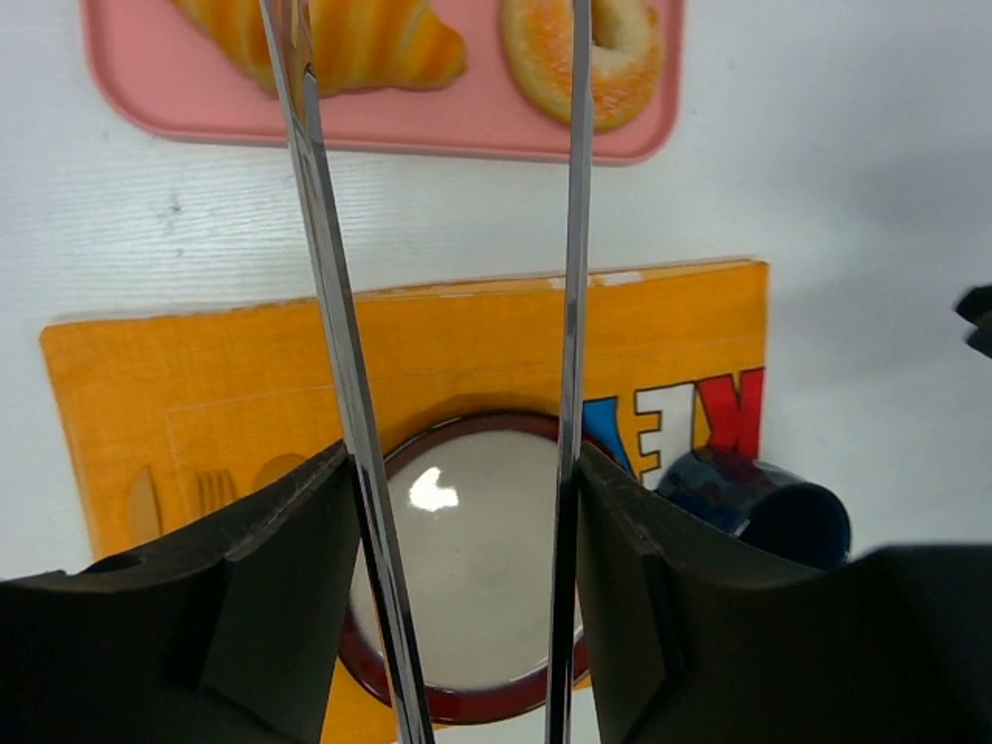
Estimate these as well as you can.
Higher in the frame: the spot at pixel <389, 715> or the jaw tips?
The jaw tips
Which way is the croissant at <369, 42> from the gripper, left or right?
Left
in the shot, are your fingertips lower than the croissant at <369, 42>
Yes
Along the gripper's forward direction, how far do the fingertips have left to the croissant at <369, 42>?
215 mm
